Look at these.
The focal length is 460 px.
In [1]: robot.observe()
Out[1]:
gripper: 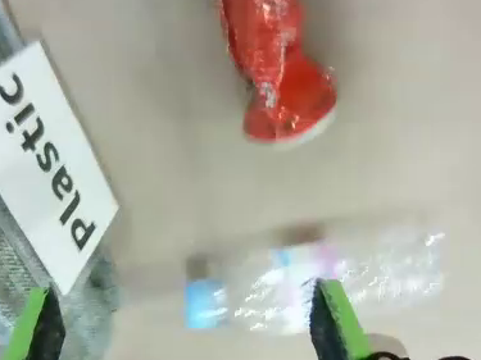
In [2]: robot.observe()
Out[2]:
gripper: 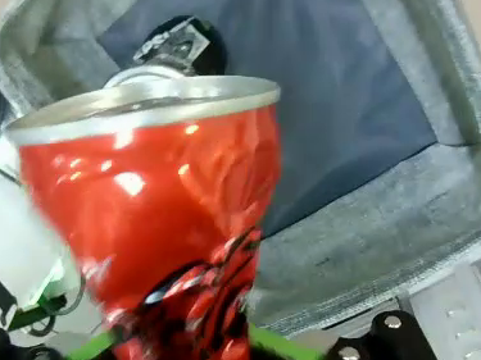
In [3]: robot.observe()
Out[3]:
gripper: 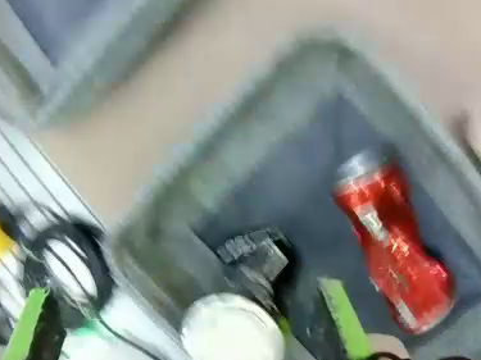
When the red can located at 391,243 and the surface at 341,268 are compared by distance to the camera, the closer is the red can located at 391,243.
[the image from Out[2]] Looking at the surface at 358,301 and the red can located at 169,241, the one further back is the surface at 358,301.
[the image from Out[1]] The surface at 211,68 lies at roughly 237 mm from the camera.
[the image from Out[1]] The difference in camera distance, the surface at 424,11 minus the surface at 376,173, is -51 mm.
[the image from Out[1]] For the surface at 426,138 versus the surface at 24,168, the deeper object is the surface at 426,138.
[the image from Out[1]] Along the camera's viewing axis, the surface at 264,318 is 279 mm out.
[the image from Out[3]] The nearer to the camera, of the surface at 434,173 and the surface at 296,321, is the surface at 434,173.
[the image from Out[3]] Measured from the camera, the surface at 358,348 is 105 mm away.
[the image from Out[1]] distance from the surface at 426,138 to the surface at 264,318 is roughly 150 mm
